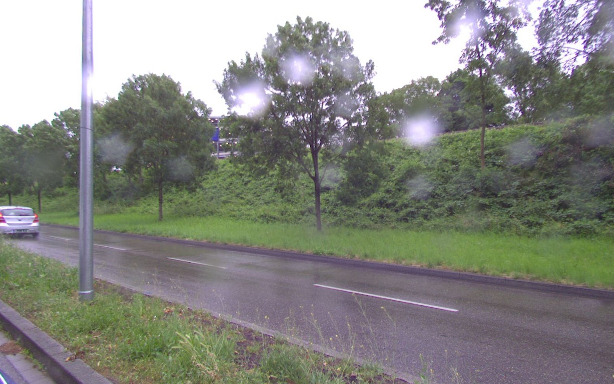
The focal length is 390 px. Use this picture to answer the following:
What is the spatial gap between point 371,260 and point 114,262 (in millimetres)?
7110

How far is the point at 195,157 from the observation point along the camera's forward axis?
25369 millimetres

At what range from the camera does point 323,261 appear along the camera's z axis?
461 inches

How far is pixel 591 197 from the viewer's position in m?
15.1

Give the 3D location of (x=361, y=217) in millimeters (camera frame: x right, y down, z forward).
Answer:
(2922, 1292, 20648)

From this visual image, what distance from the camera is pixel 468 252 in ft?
33.6

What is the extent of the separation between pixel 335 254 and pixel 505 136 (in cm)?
1588

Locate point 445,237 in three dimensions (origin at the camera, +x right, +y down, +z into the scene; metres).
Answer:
(5.40, 1.70, 15.08)

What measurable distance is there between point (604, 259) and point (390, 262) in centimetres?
527

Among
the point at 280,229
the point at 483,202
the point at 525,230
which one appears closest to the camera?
the point at 525,230

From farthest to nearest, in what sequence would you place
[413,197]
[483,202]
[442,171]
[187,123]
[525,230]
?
[187,123] > [442,171] > [413,197] > [483,202] > [525,230]

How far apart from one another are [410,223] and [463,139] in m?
9.14

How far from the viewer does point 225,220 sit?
24.5 meters

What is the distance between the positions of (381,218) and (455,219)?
12.8 ft

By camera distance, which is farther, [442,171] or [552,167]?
[442,171]

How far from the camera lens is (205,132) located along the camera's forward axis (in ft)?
92.6

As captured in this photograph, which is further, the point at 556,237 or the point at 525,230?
the point at 525,230

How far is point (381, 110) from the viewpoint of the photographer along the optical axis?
15927 millimetres

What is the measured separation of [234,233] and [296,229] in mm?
3103

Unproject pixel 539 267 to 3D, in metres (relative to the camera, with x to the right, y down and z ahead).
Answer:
(5.17, 1.63, 8.56)

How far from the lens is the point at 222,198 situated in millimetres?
32743

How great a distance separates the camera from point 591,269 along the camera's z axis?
8.18 meters

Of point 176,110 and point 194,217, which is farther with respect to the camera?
point 194,217
